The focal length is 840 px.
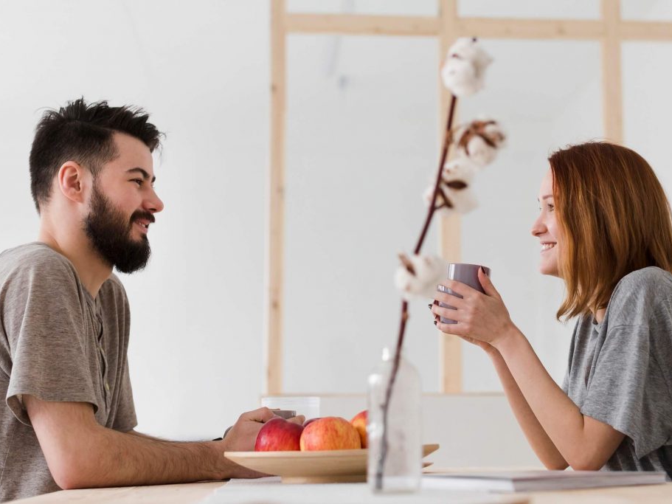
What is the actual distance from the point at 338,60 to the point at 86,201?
2.58 metres

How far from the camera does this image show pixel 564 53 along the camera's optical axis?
167 inches

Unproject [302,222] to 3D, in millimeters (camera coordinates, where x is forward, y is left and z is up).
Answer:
(4057, 165, 143)

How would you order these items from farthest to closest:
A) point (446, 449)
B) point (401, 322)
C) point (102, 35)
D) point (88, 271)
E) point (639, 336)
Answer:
point (102, 35) → point (446, 449) → point (88, 271) → point (639, 336) → point (401, 322)

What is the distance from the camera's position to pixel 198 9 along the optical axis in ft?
14.8

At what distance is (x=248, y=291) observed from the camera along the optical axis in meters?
4.59

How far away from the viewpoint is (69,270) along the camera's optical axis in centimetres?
158

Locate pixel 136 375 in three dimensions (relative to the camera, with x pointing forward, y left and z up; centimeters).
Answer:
(458, 110, -68)

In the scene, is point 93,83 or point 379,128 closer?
point 379,128

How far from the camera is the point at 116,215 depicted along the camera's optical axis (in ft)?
6.18

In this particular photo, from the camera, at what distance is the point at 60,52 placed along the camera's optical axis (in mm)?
4851

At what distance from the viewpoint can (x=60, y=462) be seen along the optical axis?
1.37 metres

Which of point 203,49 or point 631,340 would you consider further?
point 203,49

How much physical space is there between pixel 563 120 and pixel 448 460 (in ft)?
5.98

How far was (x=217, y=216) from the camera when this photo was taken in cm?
469

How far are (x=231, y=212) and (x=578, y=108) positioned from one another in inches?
76.6

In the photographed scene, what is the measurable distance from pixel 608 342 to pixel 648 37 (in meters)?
3.22

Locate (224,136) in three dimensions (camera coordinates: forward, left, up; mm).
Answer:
(4939, 659, 681)

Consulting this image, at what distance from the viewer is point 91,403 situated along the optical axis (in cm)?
144

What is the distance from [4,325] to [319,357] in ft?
8.49

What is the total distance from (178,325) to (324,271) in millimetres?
1012

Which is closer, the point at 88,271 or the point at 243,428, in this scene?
the point at 243,428

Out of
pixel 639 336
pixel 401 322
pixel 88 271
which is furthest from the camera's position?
pixel 88 271
